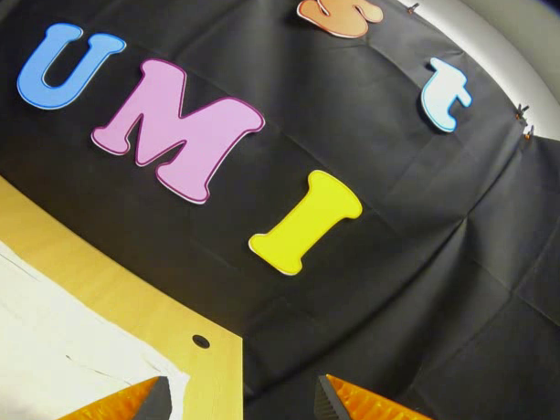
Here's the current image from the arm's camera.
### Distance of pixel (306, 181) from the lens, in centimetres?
74.5 centimetres, roughly.

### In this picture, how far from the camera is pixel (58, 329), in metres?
About 0.374 metres from the camera.

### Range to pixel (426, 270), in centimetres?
Somewhere near 82.2 centimetres.

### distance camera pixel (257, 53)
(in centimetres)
I'd say 66.6 centimetres.

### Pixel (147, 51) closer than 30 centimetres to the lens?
Nope.

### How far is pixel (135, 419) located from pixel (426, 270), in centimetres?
Around 91.4 centimetres.

